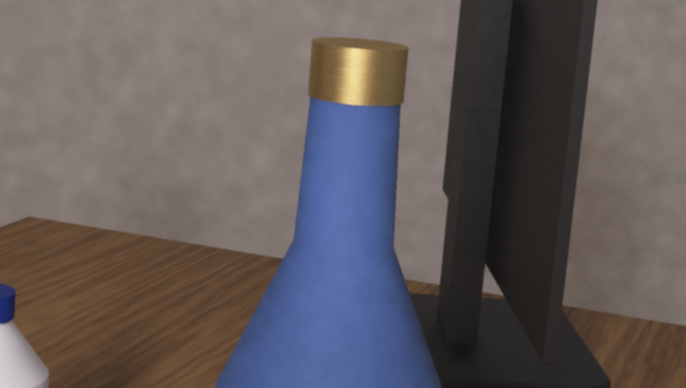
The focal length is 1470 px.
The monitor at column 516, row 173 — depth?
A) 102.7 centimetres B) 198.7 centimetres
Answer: A)
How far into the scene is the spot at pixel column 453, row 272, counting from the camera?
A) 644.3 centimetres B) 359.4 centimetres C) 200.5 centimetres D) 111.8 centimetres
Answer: D)
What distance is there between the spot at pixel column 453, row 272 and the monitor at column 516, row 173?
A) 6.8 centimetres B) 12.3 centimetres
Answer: B)
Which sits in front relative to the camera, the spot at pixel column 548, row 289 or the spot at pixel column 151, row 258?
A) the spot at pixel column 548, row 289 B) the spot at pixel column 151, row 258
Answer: A)
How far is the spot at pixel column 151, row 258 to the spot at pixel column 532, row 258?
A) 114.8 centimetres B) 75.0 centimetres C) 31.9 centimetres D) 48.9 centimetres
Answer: D)
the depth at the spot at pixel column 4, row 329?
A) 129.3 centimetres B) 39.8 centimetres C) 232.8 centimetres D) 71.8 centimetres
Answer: D)
